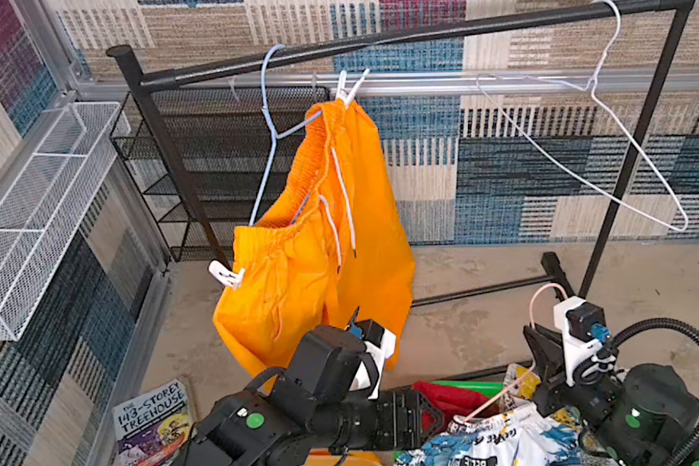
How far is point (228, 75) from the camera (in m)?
0.603
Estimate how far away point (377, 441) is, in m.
0.636
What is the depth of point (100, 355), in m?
1.047
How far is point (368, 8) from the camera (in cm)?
87.8
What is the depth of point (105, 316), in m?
1.065
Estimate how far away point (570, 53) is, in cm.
94.7
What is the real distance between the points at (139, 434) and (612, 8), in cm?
91.0
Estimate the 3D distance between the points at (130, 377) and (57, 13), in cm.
61.4
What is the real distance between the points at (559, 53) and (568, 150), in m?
0.199
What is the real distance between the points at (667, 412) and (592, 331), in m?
0.105
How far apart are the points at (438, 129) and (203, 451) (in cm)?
75.5
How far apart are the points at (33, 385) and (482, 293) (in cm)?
77.1
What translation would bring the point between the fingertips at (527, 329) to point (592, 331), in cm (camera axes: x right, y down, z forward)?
3.9, -0.3, -13.8
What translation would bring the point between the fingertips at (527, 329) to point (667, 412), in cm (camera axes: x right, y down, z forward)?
8.8, 6.7, -19.8
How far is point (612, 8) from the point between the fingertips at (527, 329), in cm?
37.6
